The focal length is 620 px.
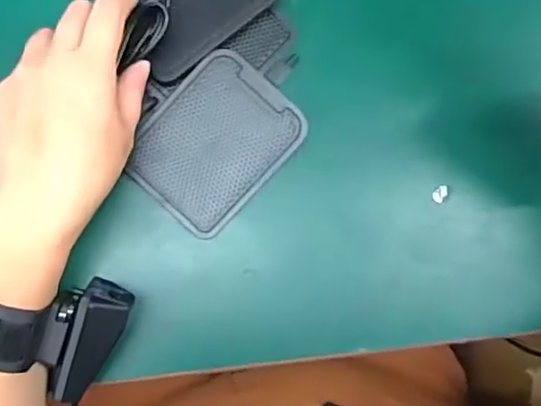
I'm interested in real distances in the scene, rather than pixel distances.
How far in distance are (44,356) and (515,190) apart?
0.318 meters

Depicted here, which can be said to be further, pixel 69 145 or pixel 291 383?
pixel 291 383

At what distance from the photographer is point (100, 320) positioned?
321 mm

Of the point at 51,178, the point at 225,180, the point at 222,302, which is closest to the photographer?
the point at 51,178

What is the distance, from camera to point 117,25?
318 millimetres

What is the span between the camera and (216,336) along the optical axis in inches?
16.63

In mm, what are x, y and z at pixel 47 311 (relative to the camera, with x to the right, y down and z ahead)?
(-119, 58, 315)

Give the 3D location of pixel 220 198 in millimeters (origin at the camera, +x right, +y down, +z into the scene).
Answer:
(-32, -2, 386)

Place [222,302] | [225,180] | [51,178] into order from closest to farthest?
[51,178] < [225,180] < [222,302]

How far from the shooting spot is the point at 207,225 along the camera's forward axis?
38.5 cm

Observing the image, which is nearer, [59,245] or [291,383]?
[59,245]

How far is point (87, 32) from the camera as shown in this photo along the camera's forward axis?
1.030 ft

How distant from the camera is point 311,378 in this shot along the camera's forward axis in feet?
1.506

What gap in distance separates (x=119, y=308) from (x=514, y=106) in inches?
11.34

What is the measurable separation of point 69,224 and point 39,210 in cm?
1.7

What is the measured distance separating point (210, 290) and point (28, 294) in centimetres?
15.1

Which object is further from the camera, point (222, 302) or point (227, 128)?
point (222, 302)

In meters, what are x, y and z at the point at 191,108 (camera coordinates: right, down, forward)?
(-0.050, -0.058, 0.384)

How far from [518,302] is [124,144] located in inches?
10.99

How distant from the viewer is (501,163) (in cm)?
44.5

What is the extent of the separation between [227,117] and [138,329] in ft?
0.483

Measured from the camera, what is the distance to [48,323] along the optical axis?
31.6 centimetres

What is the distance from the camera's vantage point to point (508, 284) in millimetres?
440
